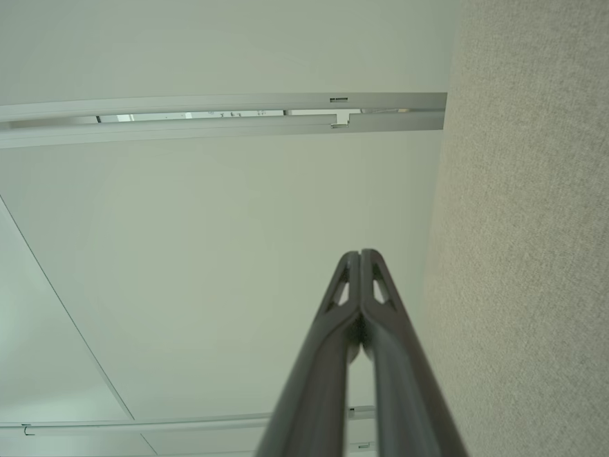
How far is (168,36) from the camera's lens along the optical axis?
506 millimetres

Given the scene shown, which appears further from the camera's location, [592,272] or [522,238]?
[522,238]

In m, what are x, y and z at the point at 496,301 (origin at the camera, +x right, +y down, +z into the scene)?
(0.161, 0.061, 0.269)

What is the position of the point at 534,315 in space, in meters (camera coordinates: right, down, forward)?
(0.157, 0.060, 0.214)

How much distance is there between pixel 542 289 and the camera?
20.5 cm

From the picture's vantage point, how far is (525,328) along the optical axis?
0.745ft

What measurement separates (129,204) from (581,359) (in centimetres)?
66.0

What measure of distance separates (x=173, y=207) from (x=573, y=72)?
0.59m

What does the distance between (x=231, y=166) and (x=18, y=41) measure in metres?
0.34

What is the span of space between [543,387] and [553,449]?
0.04 m

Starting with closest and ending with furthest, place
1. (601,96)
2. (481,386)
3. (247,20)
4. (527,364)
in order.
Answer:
(601,96) < (527,364) < (481,386) < (247,20)

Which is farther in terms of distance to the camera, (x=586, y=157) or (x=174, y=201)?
(x=174, y=201)

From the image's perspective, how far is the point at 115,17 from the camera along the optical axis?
501 millimetres

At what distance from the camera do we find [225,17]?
0.49 metres

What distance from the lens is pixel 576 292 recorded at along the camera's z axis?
0.17 m

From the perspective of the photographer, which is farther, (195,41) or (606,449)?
(195,41)

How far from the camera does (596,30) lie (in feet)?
0.50

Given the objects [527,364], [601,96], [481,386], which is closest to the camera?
[601,96]

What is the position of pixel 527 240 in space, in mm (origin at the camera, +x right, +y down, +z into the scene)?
(156, 8, 221)

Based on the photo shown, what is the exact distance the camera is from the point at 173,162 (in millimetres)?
593

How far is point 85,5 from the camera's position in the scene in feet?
1.63

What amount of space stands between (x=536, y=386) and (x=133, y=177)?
2.065 ft
